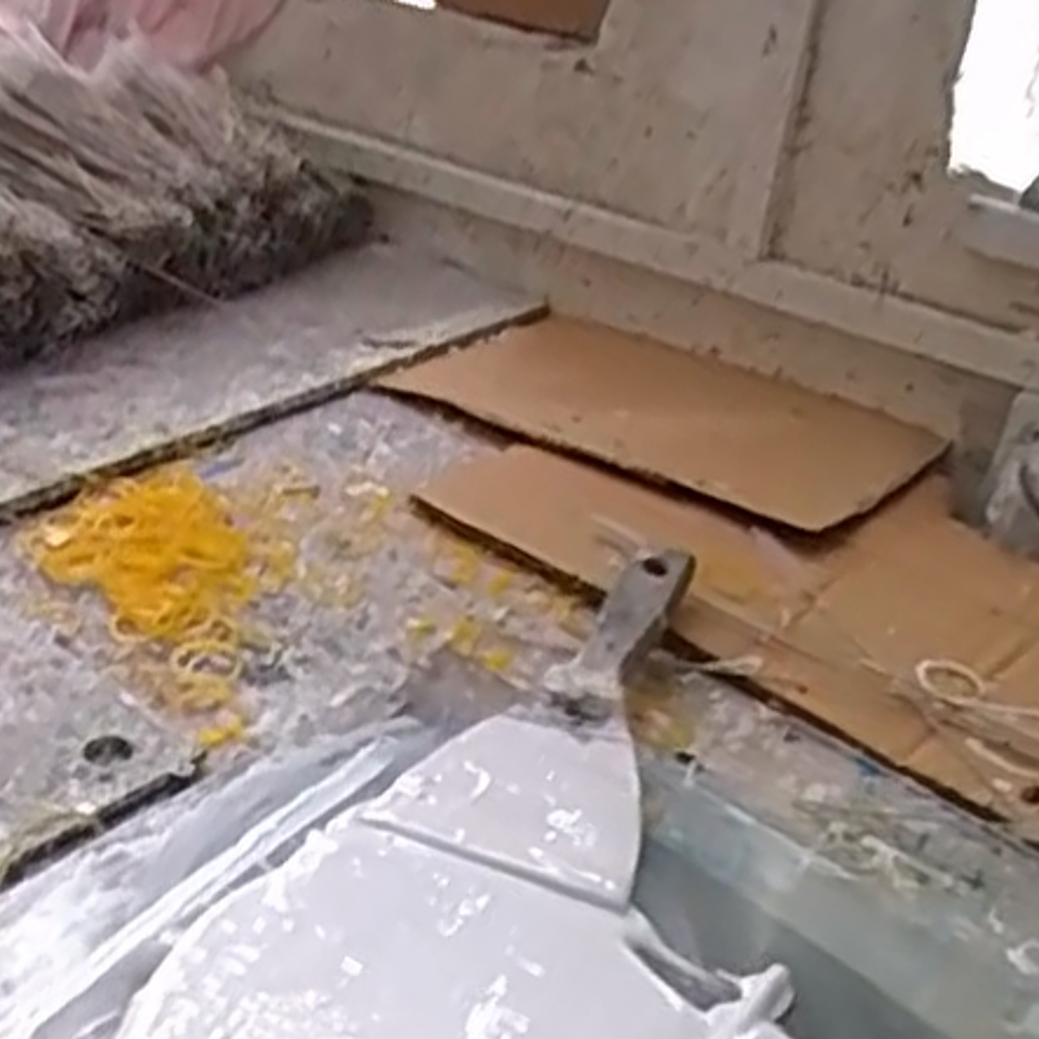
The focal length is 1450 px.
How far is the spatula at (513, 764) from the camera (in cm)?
58.3
